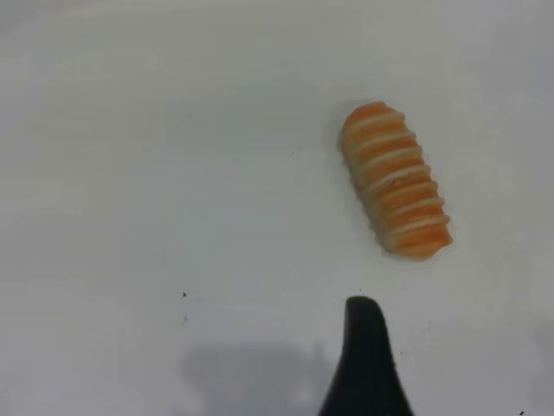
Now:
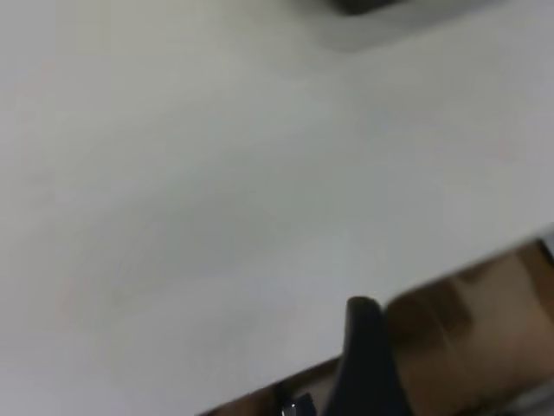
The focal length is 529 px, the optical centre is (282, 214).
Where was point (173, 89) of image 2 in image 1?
[340, 243]
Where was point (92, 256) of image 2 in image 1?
[220, 393]
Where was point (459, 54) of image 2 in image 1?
out of view
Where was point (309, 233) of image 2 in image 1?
out of view
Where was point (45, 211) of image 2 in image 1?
[191, 330]
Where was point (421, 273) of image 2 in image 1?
out of view
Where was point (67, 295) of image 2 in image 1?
out of view
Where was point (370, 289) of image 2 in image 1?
out of view
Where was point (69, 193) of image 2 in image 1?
[217, 320]
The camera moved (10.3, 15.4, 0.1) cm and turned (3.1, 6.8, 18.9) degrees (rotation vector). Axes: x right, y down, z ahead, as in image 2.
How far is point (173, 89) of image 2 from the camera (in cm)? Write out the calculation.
Match in image 1: (340, 243)
Lens distortion: small
Without the rotation = (340, 243) rotated by (-3.1, -6.8, -18.9) degrees = (289, 261)
Parallax in y = 261 - 89 = 172 px
Pixels from centre = 261 - 214 = 47 px
Depth = (focal length · move down - pixels from centre · move ahead) / parallax = (529 · 15.4 - 47 · 0.1) / 172 = (8146.6 - 4.7) / 172 = 8141.9 / 172 = 47.3 cm
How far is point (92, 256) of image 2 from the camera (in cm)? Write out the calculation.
Match in image 1: (220, 393)
Lens distortion: small
Without the rotation = (220, 393) rotated by (-3.1, -6.8, -18.9) degrees = (223, 449)
Parallax in y = 449 - 256 = 193 px
Pixels from centre = 449 - 214 = 235 px
Depth = (focal length · move down - pixels from centre · move ahead) / parallax = (529 · 15.4 - 235 · 0.1) / 193 = (8146.6 - 23.5) / 193 = 8123.1 / 193 = 42.1 cm
